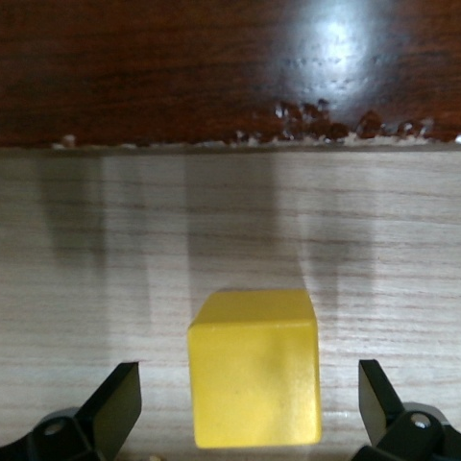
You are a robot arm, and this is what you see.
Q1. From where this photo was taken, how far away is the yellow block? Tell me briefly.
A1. It's 138 millimetres away.

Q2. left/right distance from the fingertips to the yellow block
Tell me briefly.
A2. About 3 millimetres to the right.

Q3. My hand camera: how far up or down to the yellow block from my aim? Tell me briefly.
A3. A correction of 20 millimetres up.

